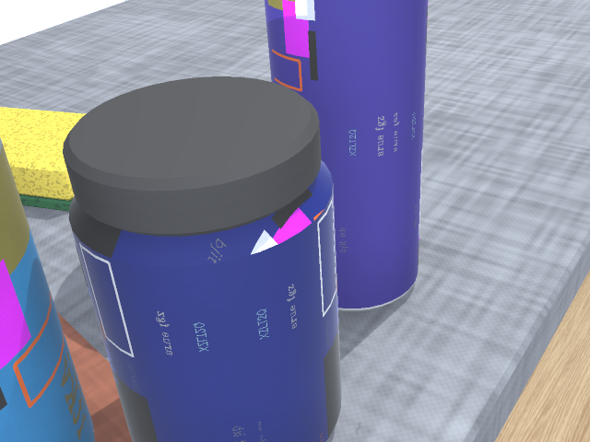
Figure out whether the jar seen at 211,259 or pixel 59,121 is nearer the camera.
The jar seen at 211,259
Figure out whether pixel 394,125 or pixel 331,294 is nearer the camera.
Pixel 331,294
Figure out whether pixel 331,23 or pixel 70,257 is nearer the camera.
Pixel 331,23
Figure out whether pixel 91,437 or pixel 414,211 is nearer the camera.
Pixel 91,437
